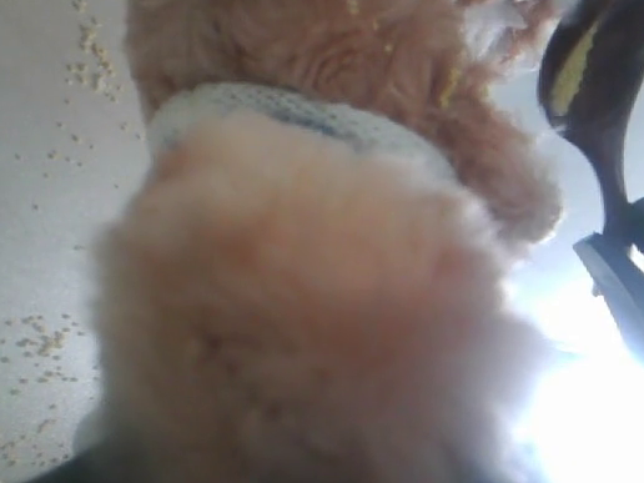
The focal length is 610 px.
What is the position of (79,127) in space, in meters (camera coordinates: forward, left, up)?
(0.196, 0.079, 0.037)

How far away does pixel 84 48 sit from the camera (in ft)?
0.632

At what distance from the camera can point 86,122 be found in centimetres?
20.0

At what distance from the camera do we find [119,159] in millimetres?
220

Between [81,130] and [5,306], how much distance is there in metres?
0.060

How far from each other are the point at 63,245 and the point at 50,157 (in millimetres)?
30

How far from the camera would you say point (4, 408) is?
7.35 inches

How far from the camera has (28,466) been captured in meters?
0.202

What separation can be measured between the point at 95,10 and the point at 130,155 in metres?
0.053

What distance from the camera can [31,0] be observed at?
16.9cm

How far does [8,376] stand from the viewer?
0.185m

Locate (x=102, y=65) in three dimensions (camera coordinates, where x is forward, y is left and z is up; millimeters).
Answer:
(203, 74, 59)

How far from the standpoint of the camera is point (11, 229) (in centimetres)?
17.6

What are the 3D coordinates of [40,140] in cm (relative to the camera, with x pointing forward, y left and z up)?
(18.1, 8.4, 3.0)

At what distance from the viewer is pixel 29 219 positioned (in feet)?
0.598
